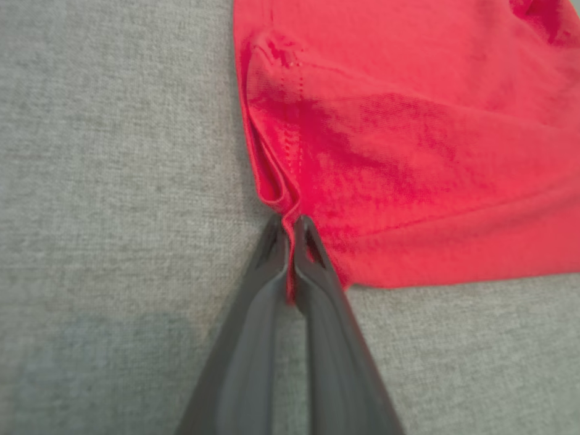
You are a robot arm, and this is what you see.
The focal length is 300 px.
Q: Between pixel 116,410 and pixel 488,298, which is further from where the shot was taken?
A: pixel 488,298
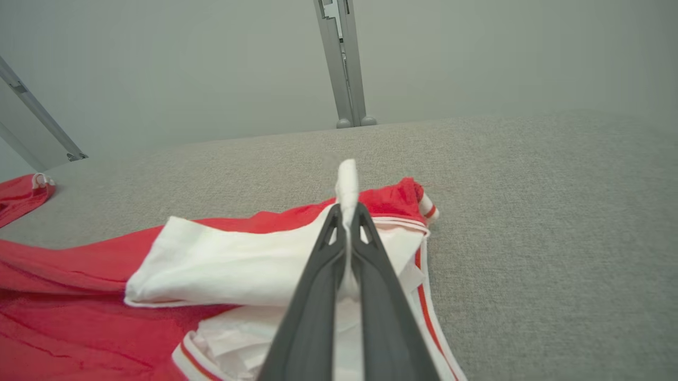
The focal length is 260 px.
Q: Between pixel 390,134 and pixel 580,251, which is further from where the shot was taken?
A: pixel 390,134
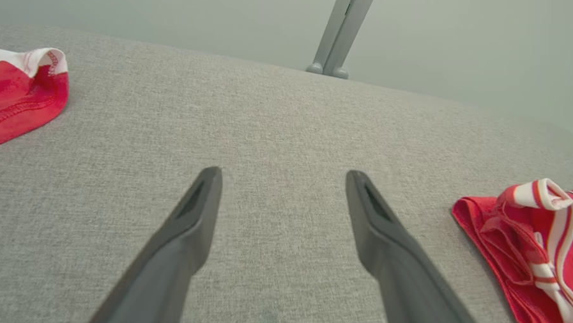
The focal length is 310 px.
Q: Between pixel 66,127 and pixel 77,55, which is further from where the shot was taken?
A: pixel 77,55
